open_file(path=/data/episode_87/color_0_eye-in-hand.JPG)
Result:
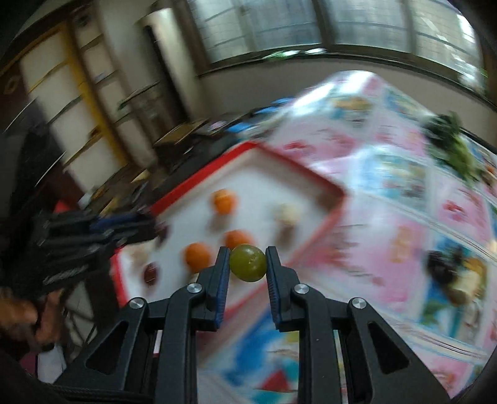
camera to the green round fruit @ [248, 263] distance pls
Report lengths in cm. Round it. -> 11
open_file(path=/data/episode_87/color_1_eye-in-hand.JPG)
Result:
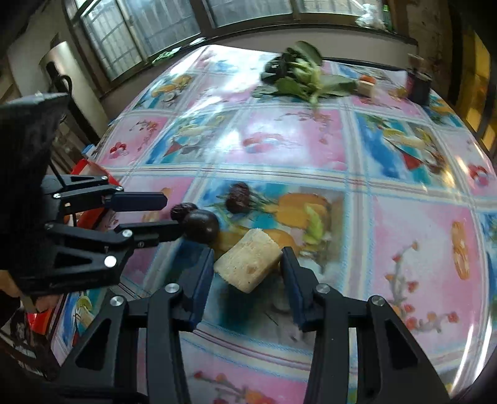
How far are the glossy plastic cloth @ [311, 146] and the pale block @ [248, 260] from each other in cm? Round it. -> 14
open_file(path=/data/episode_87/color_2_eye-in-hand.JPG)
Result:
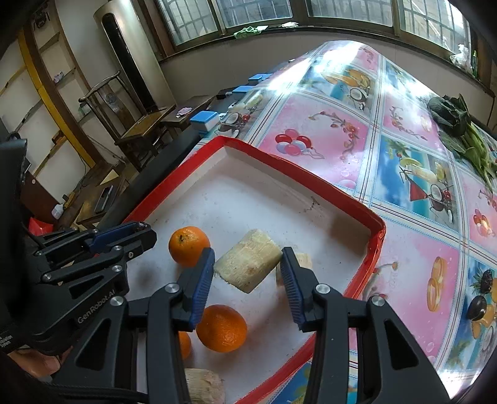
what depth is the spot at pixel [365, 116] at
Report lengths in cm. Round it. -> 22
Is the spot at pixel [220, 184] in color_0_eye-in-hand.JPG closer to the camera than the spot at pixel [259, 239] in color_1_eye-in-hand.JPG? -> No.
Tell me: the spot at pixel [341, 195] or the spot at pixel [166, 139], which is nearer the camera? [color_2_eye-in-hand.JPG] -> spot at pixel [341, 195]
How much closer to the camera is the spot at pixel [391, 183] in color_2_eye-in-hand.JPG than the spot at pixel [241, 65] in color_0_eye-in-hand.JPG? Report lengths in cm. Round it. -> 114
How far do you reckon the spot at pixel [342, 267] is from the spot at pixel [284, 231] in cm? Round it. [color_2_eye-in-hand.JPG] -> 6
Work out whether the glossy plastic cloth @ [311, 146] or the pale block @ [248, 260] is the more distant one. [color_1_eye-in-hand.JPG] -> glossy plastic cloth
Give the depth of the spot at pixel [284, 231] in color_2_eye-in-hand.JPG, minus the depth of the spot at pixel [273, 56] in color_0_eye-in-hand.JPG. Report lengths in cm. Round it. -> -92
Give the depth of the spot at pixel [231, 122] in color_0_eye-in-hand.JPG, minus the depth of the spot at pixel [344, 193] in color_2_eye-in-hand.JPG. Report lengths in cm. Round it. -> 114
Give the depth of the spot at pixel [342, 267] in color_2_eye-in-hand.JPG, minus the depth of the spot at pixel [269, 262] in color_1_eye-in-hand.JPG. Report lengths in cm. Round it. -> 3
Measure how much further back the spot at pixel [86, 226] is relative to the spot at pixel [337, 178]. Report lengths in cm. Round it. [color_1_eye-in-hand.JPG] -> 3
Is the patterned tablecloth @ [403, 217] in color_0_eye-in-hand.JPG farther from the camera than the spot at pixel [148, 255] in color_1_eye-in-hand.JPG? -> Yes.
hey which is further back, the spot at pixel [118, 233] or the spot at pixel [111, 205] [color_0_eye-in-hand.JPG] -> spot at pixel [111, 205]
